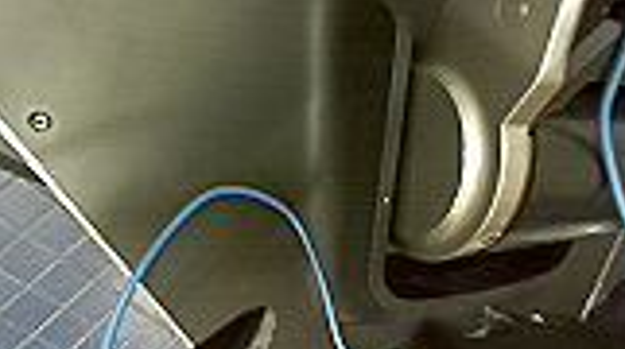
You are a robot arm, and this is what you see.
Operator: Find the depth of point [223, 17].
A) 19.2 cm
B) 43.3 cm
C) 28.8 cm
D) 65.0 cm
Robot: A)
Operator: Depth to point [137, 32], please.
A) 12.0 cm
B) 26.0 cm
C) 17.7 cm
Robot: C)
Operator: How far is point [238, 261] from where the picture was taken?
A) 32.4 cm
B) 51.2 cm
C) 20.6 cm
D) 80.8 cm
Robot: C)
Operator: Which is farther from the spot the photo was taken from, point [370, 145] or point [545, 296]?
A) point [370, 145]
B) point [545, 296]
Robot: B)
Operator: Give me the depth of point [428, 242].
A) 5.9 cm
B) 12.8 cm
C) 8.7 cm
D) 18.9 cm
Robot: D)
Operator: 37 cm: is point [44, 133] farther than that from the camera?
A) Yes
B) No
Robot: B)
